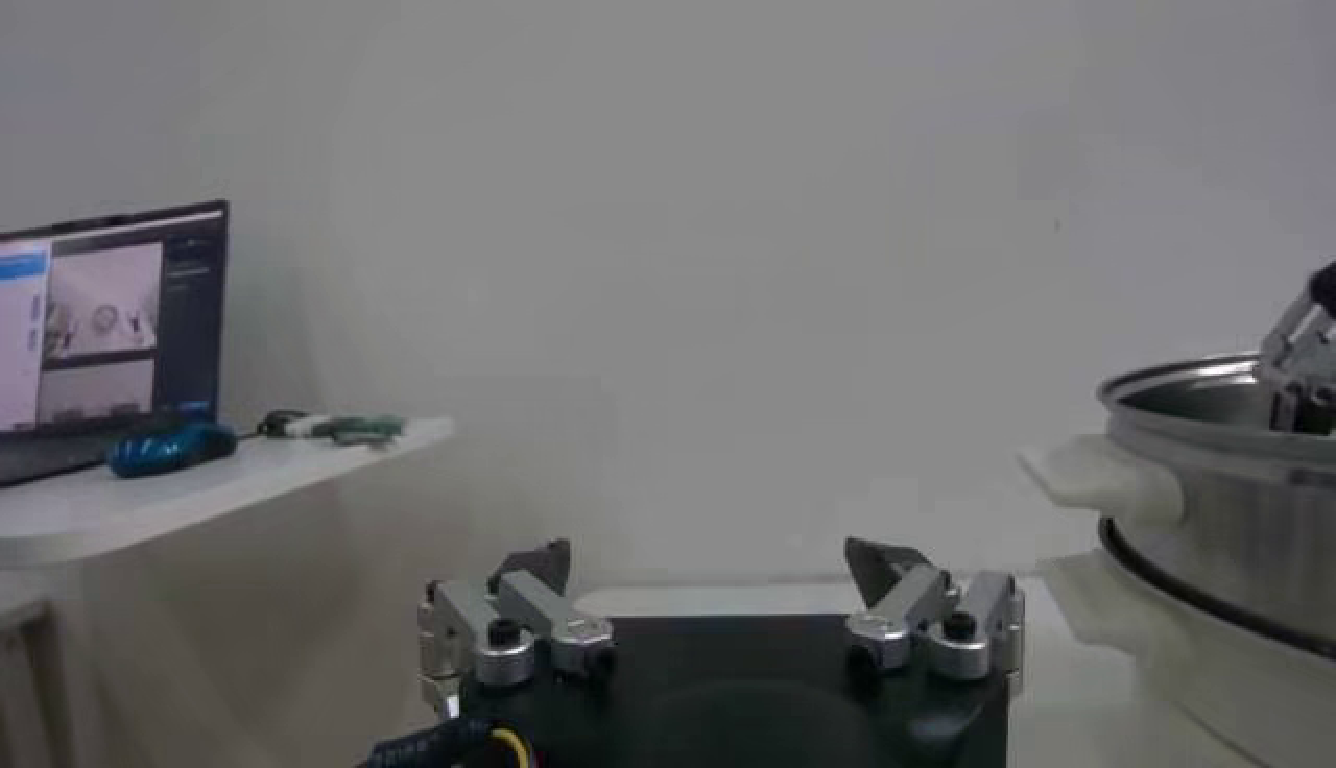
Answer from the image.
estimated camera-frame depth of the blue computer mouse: 49.2 cm
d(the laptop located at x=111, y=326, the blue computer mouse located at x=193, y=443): 33.2 cm
